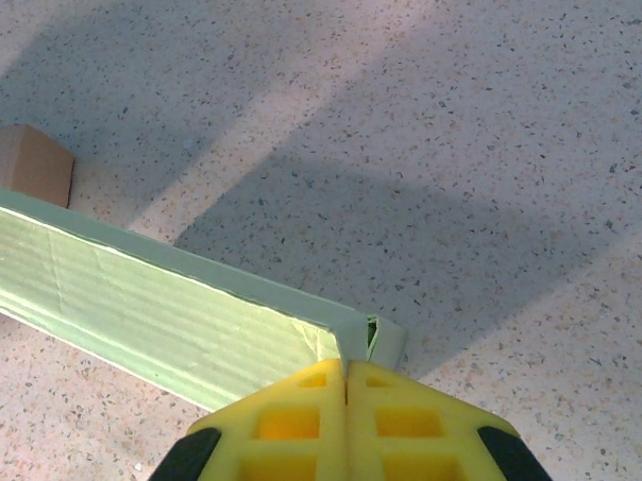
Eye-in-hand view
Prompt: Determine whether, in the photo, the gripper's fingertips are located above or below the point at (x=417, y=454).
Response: above

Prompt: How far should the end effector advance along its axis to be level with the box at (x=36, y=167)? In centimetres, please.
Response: about 18.0 centimetres

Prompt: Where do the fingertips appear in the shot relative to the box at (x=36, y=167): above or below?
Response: below

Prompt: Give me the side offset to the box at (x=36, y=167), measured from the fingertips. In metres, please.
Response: left by 0.193 metres

